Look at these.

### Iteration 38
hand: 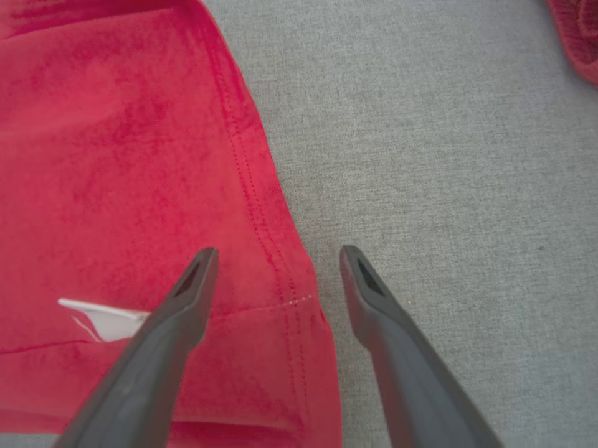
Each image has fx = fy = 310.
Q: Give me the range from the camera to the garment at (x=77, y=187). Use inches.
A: 5.6 in
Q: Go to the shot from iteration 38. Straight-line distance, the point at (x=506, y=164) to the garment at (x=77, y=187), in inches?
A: 8.0 in

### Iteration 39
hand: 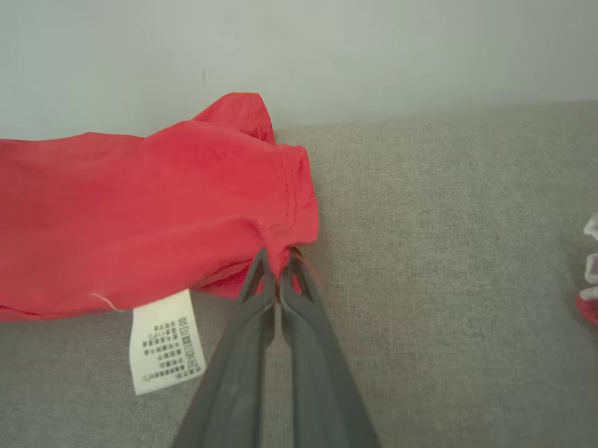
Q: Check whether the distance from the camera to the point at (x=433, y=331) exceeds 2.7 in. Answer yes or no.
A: yes
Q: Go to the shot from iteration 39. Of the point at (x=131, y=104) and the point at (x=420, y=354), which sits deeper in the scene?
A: the point at (x=131, y=104)

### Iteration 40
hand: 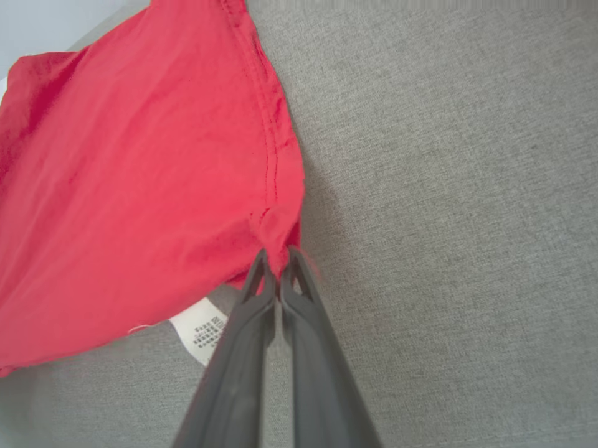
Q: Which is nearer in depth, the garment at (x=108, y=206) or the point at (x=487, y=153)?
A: the point at (x=487, y=153)
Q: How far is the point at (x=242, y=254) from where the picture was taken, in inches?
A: 6.4 in

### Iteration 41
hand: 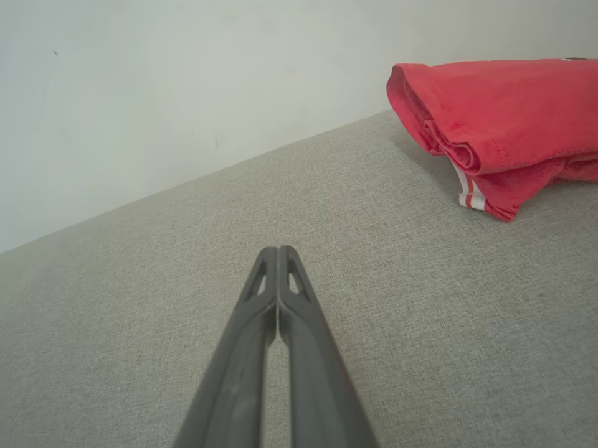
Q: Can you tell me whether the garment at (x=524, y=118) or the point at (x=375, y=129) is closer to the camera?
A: the garment at (x=524, y=118)
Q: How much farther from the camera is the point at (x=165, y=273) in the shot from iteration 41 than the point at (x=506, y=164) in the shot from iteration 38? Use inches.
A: 4.8 in
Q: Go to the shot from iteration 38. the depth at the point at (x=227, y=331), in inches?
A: 5.1 in
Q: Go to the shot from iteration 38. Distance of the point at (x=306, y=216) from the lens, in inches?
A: 5.5 in
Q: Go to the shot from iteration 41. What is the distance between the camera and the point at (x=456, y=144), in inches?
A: 7.9 in
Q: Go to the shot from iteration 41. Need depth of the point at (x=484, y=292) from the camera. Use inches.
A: 6.9 in
